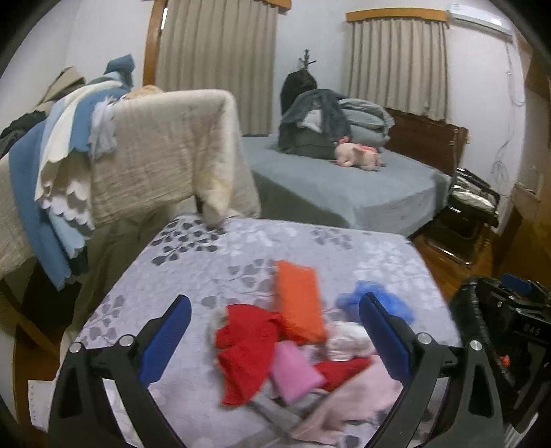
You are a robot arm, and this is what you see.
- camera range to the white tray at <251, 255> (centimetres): Can't see any white tray.
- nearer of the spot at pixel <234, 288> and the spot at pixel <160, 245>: spot at pixel <234, 288>
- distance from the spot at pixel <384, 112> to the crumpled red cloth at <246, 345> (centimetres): 161.3
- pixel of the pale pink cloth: <357, 396>
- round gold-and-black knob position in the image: Can't see any round gold-and-black knob.
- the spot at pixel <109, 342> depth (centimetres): 18.6
